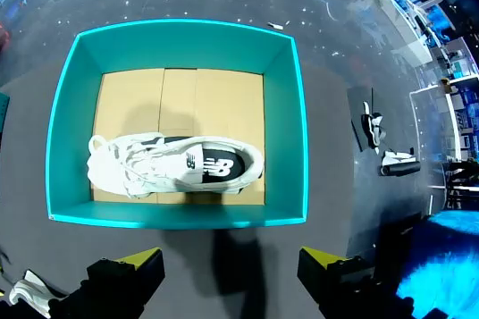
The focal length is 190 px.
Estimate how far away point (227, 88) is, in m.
0.352
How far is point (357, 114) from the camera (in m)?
1.398
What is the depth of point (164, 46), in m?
0.251
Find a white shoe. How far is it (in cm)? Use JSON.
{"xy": [175, 163], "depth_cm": 24.7}
